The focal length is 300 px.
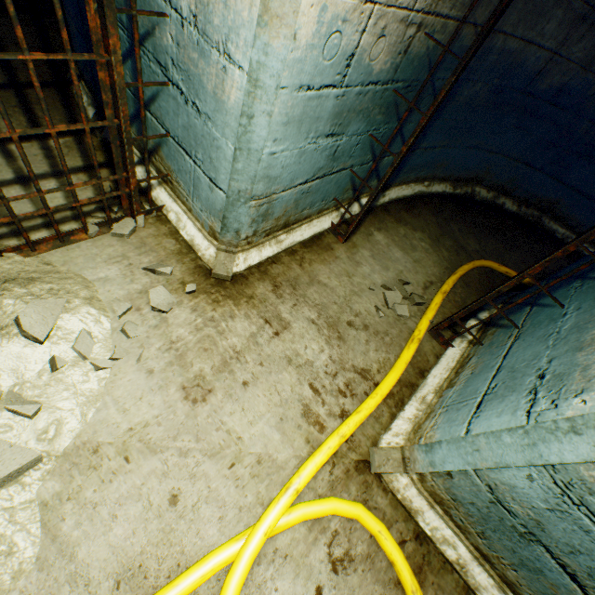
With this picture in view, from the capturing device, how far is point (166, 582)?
51.4 inches

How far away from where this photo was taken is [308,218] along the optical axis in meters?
2.59

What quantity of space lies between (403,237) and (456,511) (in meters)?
2.45

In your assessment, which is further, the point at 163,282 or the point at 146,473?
the point at 163,282

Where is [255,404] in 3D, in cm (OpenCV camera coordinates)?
(-26, 65, 181)

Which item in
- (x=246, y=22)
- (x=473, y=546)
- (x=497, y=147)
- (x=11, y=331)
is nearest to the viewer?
(x=246, y=22)

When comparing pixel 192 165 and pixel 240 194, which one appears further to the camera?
pixel 192 165

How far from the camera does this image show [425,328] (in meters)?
2.54

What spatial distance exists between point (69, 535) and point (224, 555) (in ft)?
2.20

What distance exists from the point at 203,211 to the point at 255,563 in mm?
2024

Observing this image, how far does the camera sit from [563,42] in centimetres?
272

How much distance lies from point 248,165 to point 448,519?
225 centimetres

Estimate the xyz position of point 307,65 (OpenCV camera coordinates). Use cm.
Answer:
(4, -101, 129)

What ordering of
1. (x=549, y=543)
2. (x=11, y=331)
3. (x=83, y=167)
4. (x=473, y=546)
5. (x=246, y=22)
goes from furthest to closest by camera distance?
(x=83, y=167)
(x=473, y=546)
(x=11, y=331)
(x=549, y=543)
(x=246, y=22)

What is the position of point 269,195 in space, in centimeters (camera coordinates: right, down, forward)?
(-18, -65, 189)

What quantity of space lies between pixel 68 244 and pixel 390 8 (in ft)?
7.26

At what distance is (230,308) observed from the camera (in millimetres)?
2096

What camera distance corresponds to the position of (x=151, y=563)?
1317 millimetres

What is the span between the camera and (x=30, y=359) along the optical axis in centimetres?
146

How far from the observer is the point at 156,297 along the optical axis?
6.23ft

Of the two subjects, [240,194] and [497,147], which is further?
[497,147]

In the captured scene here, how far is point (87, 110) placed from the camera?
2.54 meters

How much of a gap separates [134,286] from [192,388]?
2.56ft
